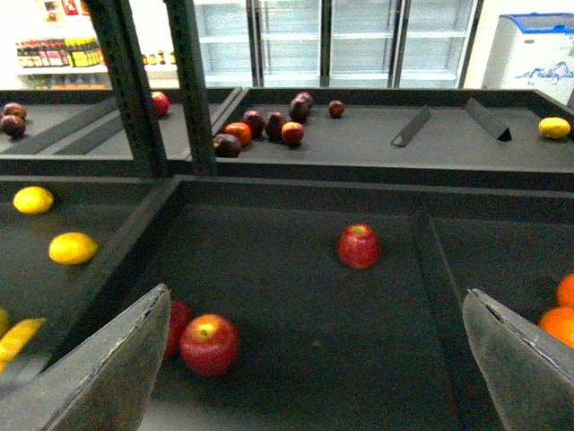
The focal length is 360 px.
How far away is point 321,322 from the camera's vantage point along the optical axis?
61.5 centimetres

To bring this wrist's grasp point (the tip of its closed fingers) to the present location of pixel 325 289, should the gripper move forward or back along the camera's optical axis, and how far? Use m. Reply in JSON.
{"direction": "forward", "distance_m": 0.577}

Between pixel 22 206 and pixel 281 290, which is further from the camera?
pixel 22 206

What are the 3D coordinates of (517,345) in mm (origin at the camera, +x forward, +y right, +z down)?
(78, 51, 28)

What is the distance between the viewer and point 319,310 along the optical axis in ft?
2.091

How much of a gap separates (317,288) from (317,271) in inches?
1.88

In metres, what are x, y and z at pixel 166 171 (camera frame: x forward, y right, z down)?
(0.979, -0.332, -0.134)

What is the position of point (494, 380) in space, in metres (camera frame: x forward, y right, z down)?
(0.085, 0.050, 0.039)

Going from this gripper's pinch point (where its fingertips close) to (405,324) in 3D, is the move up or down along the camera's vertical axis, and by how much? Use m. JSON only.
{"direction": "down", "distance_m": 0.155}

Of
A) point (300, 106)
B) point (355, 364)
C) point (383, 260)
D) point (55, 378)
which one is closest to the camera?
point (55, 378)

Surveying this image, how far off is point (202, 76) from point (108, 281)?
512 millimetres

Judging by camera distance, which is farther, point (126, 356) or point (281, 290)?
point (281, 290)

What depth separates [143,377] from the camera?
8.4cm

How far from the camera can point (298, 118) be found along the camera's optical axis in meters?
1.391

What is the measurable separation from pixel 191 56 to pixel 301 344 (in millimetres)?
645

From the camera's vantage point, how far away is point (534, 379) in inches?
2.95

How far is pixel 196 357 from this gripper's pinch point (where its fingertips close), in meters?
0.443

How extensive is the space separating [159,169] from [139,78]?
232mm

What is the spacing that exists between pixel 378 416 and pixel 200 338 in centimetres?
26.3

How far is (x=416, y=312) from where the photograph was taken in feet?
2.045

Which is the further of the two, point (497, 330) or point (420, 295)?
point (420, 295)

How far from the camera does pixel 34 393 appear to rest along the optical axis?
62mm

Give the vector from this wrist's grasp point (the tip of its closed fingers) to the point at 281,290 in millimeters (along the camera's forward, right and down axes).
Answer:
(579, -20, 111)

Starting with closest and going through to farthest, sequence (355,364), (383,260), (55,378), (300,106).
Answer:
(55,378)
(355,364)
(383,260)
(300,106)

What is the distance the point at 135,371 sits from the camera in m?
0.081

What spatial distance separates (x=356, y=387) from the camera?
1.700 ft

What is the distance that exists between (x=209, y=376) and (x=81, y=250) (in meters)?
0.414
